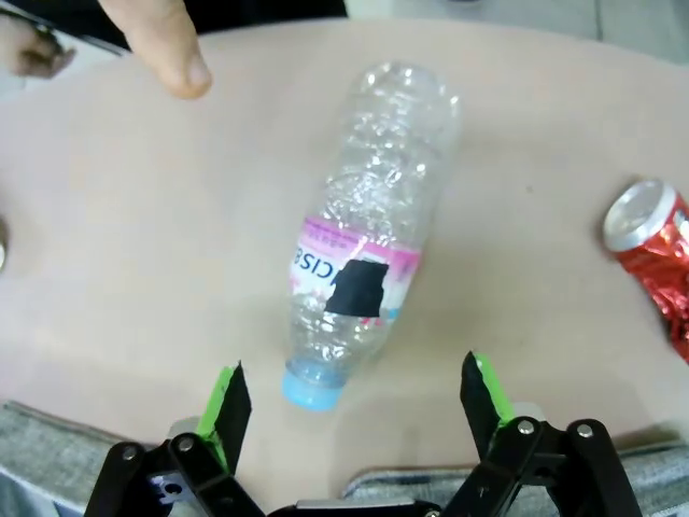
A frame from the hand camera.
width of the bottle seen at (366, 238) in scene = 5.4 cm
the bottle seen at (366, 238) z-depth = 15.8 cm
